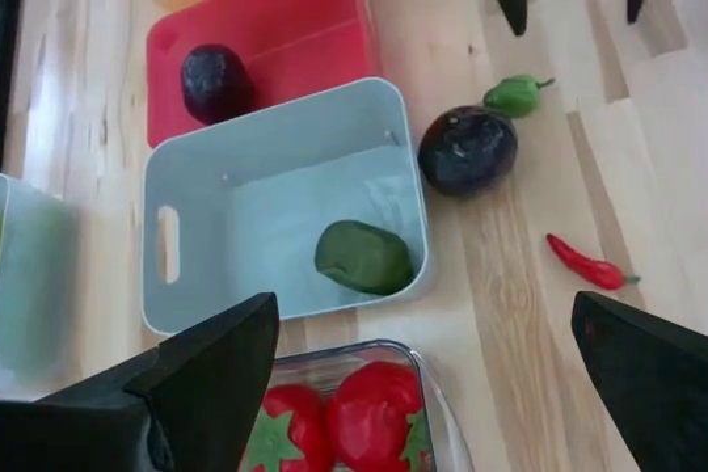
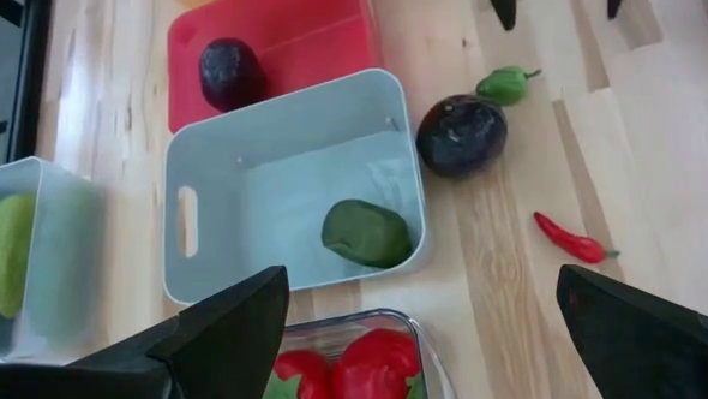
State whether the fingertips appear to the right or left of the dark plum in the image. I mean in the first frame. left
